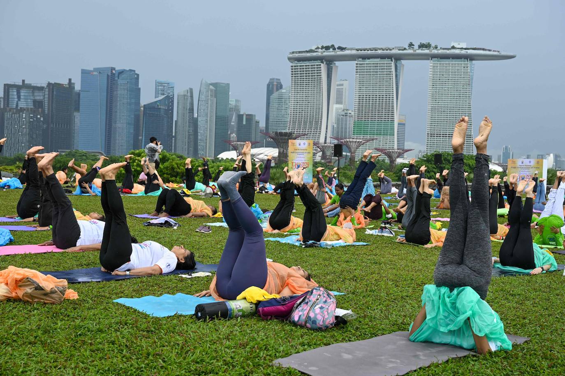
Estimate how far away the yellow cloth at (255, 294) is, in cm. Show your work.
Edges: (236, 298), (280, 296)
Physical size ≈ 37.6 cm
Apparent size = √((280 - 236)² + (298 - 296)²) = 44 px
Focal length ≈ 520 px
Depth = focal length × physical size / apparent size = 520 × 37.6 / 44 = 444.4 cm
